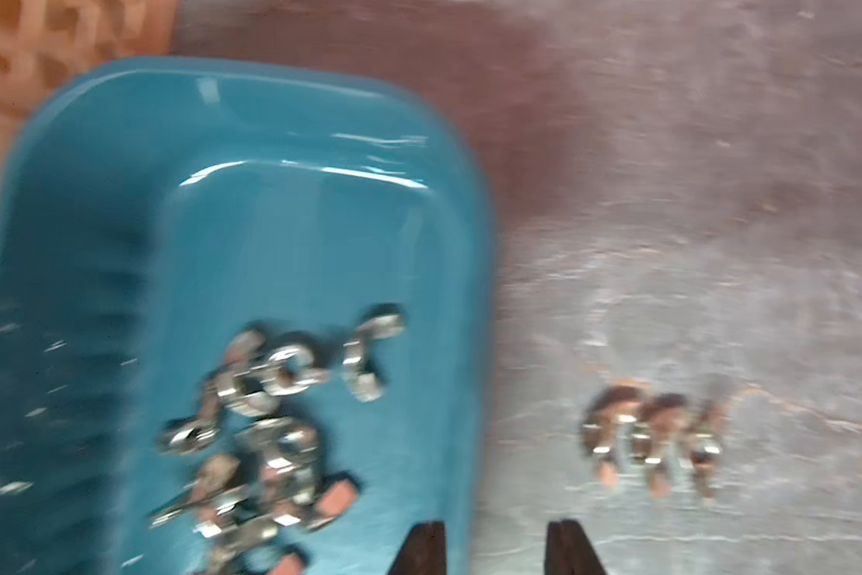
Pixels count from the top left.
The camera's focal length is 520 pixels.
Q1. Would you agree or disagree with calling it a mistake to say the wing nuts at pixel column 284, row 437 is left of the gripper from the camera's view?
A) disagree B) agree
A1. A)

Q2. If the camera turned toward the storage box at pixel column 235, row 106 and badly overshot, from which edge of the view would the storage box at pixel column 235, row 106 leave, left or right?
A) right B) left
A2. A)

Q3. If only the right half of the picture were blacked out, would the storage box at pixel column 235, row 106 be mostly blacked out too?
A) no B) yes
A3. A)

